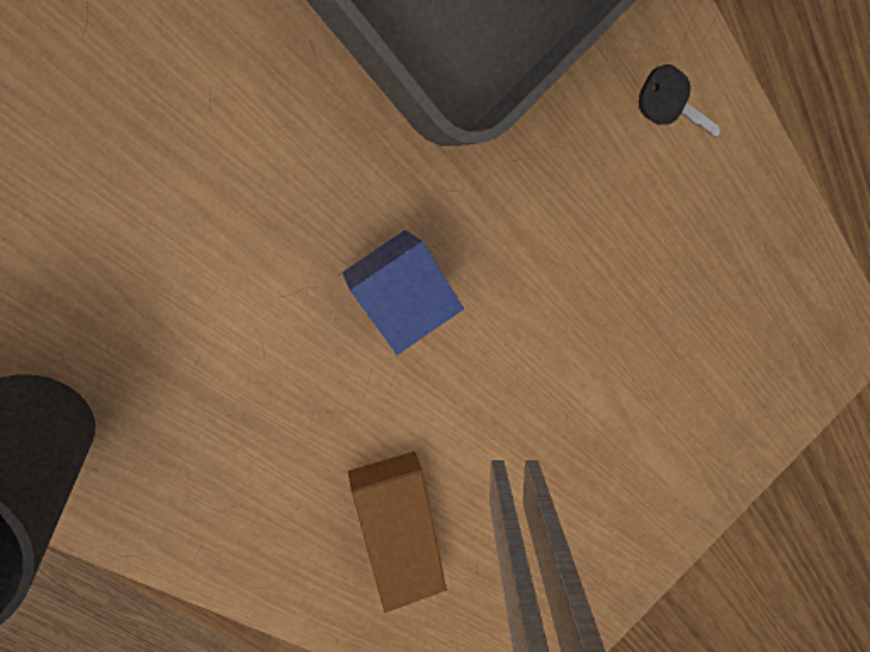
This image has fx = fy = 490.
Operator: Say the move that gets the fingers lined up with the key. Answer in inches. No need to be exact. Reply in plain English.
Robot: I'd say 4 inches right and 4 inches up.
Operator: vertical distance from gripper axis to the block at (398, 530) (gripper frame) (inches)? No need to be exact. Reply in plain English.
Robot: Looks like 5 inches down.
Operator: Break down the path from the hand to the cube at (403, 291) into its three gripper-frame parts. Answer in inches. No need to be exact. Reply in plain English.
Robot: Approximately 1 inch left, 1 inch up and 4 inches forward.
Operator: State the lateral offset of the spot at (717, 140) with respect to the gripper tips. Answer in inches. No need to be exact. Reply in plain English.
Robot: 5 inches right.
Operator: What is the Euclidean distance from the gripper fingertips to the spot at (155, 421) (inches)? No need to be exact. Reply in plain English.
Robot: That's about 8 inches.
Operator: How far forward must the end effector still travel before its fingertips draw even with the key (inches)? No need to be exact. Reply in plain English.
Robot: 7 inches forward.
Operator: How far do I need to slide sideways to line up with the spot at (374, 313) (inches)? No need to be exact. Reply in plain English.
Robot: For the spot at (374, 313): 2 inches left.
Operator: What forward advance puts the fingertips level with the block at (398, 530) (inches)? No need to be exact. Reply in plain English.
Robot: 5 inches along the approach axis.
